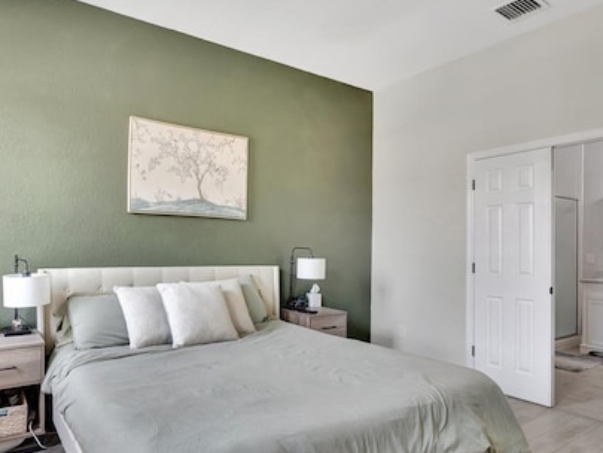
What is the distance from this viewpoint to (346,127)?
508 cm

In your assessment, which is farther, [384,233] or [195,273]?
[384,233]

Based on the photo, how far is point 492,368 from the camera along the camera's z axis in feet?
13.4

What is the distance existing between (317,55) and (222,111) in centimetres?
109

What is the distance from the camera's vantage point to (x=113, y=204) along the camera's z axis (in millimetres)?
3381

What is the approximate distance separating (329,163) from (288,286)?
1.45 metres

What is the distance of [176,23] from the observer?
3.65 metres

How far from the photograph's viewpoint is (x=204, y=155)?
12.7ft

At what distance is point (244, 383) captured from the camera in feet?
6.58

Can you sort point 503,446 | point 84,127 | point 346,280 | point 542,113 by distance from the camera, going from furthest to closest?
1. point 346,280
2. point 542,113
3. point 84,127
4. point 503,446

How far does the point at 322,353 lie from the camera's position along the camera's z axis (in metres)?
2.60

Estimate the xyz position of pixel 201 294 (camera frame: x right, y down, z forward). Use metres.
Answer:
(-0.70, 0.47, 2.97)

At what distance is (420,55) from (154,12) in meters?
2.49

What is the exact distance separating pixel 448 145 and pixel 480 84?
608 millimetres

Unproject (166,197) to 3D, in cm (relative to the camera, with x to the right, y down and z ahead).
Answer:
(-115, -24, 363)

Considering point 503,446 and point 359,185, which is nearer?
point 503,446

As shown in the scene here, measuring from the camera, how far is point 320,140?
482cm

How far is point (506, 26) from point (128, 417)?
4063 millimetres

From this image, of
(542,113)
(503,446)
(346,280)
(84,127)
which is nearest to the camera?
(503,446)

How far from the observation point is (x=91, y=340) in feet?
8.43

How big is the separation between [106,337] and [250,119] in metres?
2.48

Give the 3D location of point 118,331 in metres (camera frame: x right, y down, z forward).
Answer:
(-1.18, 0.67, 2.68)

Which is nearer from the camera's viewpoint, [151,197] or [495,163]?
[151,197]
